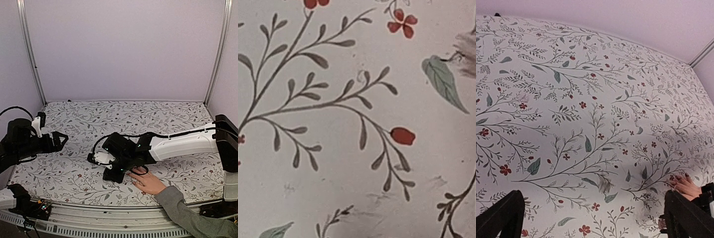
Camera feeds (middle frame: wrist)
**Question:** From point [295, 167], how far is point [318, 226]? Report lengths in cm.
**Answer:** 3

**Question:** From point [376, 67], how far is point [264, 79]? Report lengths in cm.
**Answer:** 5

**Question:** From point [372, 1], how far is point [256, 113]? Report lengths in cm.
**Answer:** 8

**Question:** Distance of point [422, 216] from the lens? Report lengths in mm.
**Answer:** 147

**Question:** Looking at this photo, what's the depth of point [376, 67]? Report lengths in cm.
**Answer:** 16

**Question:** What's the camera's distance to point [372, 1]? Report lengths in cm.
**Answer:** 16

